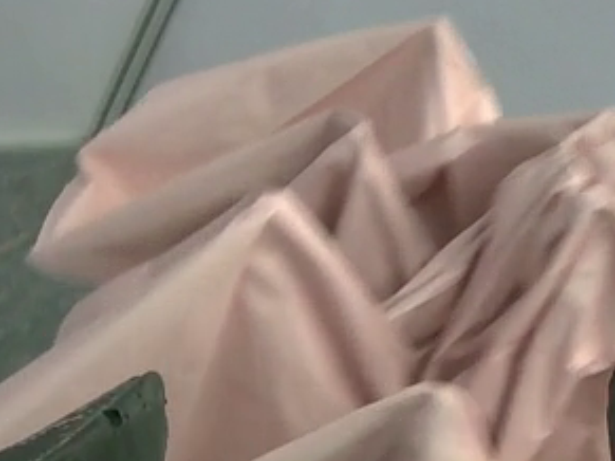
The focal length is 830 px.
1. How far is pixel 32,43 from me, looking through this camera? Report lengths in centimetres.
I'd say 98.1 cm.
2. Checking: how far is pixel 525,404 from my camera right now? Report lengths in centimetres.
Looks like 25.5 cm.
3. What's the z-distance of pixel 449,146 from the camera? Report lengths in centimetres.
Around 32.4 cm.
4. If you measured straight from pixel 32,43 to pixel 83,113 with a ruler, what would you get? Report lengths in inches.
About 6.0 in, straight-line.
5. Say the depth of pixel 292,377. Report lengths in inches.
10.2 in, roughly.
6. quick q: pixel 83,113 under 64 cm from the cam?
Nope
